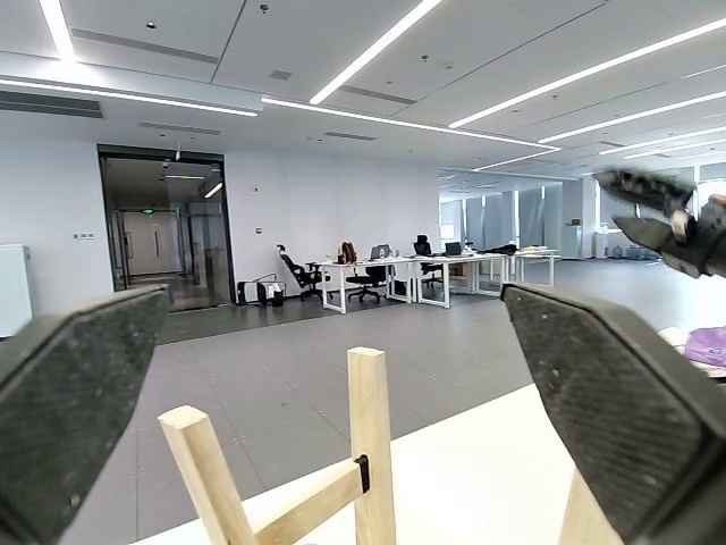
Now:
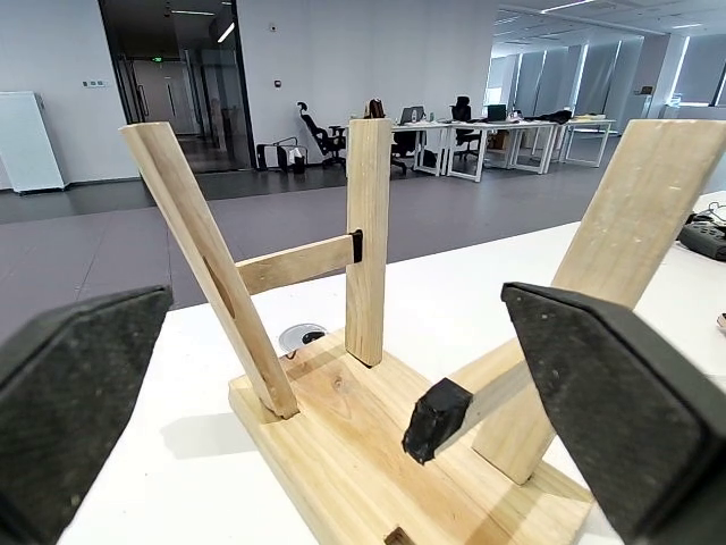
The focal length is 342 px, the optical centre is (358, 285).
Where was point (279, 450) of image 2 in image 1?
out of view
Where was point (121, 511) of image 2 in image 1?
out of view
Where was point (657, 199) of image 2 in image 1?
hidden
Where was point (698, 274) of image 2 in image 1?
hidden
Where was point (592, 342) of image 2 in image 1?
on the gripper
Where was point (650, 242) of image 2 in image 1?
hidden
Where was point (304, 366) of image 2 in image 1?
out of view
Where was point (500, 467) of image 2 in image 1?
out of view
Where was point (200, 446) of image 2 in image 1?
out of view
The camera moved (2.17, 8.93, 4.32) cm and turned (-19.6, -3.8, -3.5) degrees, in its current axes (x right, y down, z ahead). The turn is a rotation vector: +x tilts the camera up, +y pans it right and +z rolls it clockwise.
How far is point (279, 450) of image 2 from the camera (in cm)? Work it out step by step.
Match in image 1: out of view, so can't triangulate
Depth by eye ≈ 24.3 cm
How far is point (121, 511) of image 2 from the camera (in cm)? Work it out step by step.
Match in image 1: out of view, so can't triangulate
Depth by eye ≈ 22.4 cm
